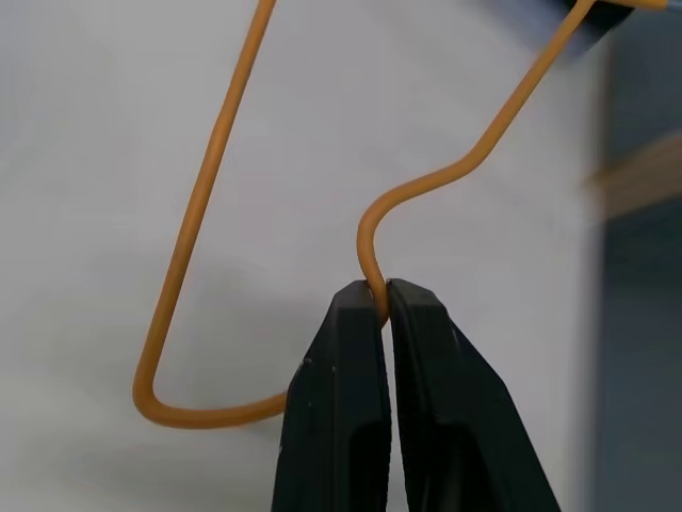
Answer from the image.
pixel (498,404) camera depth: 2.5 in
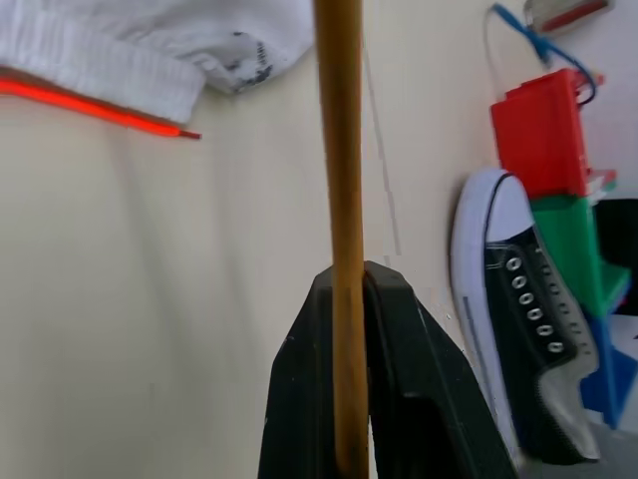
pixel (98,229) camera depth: 5.9 in
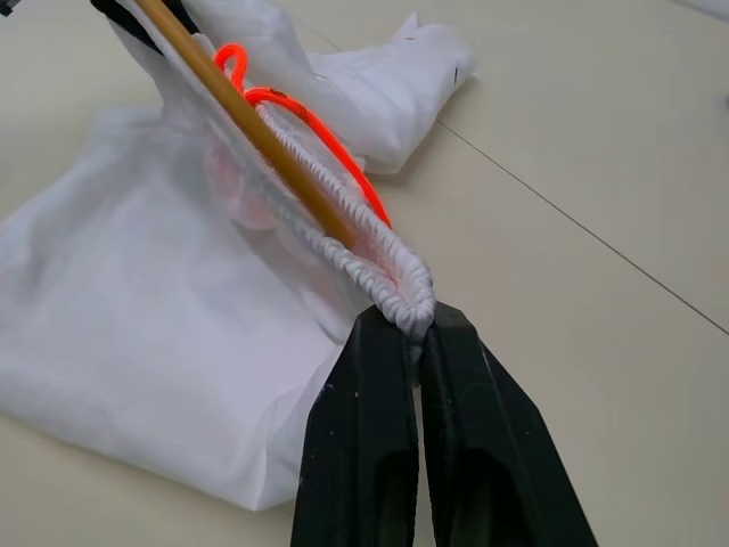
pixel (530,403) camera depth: 2.6 in
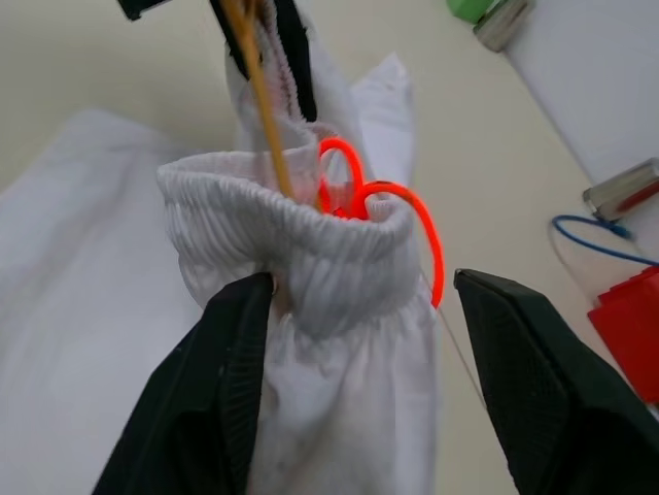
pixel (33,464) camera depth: 6.7 in
